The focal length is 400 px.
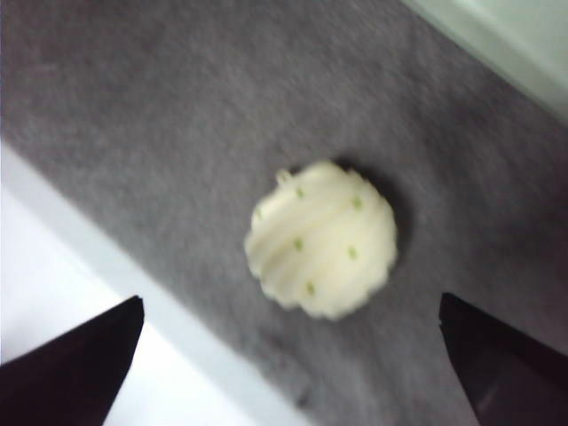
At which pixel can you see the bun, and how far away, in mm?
[321, 238], 144 mm

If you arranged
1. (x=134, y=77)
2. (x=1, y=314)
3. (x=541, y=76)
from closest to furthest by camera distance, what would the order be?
(x=541, y=76) → (x=134, y=77) → (x=1, y=314)

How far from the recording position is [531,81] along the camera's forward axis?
0.371 feet

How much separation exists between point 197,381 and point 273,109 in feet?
0.41

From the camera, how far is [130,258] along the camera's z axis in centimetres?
18.6

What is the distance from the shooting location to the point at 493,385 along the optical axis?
95mm

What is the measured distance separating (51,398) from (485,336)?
0.10 metres

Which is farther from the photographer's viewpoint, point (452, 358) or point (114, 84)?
point (114, 84)

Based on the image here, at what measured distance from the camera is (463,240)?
0.16 m

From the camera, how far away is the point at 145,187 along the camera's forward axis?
18.2 cm

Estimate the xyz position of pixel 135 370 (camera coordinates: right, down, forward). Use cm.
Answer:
(-7.3, 7.5, 18.8)

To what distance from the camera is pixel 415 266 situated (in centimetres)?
16.1

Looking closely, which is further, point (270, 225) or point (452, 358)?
point (270, 225)

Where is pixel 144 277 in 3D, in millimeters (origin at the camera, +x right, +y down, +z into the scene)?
(-68, 30, 185)

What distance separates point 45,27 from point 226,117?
0.327 ft

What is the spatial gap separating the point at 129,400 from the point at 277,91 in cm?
15.8

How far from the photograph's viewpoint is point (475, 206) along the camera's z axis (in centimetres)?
15.5

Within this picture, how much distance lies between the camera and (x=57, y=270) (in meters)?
0.19
